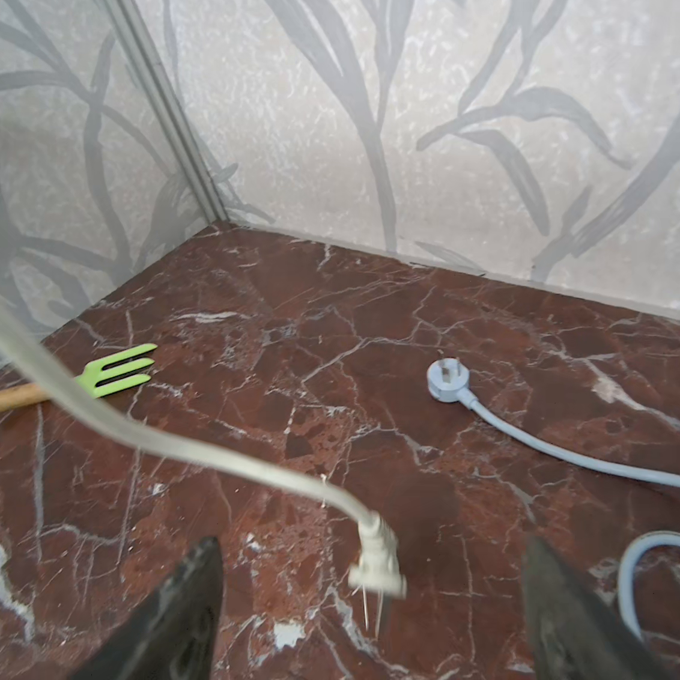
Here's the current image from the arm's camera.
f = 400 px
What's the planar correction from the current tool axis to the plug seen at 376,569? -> right by 0.4 centimetres and down by 17.0 centimetres
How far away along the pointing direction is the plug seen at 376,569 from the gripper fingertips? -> roughly 11.0 centimetres
